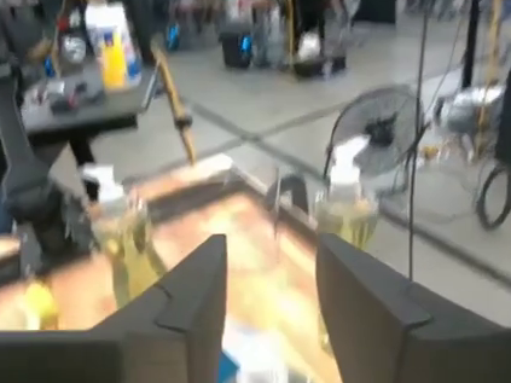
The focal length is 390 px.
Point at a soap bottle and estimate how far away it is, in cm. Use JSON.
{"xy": [123, 224], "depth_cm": 40.5}
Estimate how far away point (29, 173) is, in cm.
62.9
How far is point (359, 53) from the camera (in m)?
5.032
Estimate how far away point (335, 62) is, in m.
4.434
